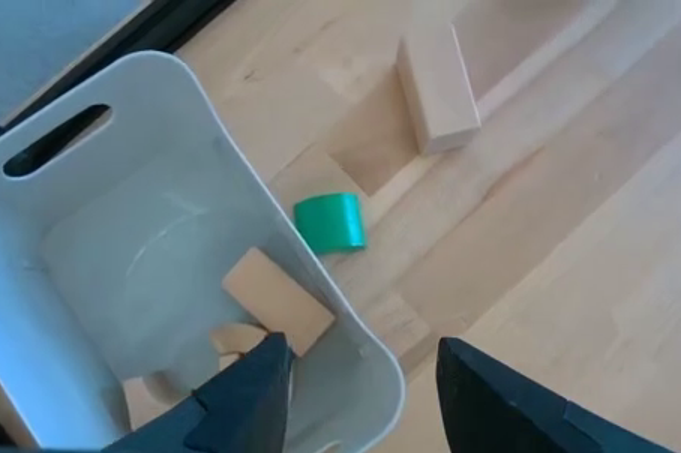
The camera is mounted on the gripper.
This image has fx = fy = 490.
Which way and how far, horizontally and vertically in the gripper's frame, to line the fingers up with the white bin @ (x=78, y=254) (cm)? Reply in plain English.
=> The in-plane displacement from the gripper axis to the white bin @ (x=78, y=254) amounts to 15.2 centimeters left and 2.9 centimeters down.
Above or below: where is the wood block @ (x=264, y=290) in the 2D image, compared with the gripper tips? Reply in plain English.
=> In the 2D image, the wood block @ (x=264, y=290) is above the gripper tips.
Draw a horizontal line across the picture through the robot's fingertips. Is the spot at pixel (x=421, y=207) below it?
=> No.
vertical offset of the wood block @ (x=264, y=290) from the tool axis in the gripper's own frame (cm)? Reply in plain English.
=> For the arm to point straight at the wood block @ (x=264, y=290), its up/down shift in the gripper's own frame is 4.2 centimeters down.
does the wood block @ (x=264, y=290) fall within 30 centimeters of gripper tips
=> yes
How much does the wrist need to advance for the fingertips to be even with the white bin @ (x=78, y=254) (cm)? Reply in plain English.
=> For the fingertips to be even with the white bin @ (x=78, y=254), the arm must advance 17.2 centimeters.
